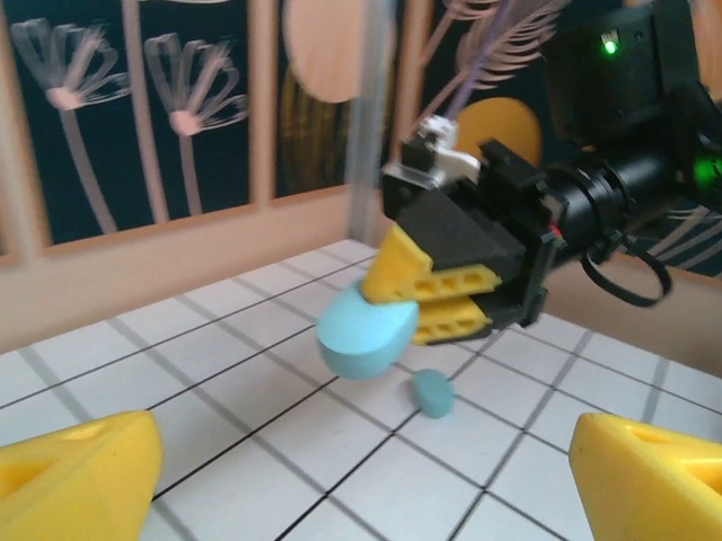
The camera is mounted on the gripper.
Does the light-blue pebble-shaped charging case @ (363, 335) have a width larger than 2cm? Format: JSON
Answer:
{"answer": true}
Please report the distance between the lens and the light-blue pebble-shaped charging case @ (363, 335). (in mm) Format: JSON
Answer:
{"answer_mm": 207}
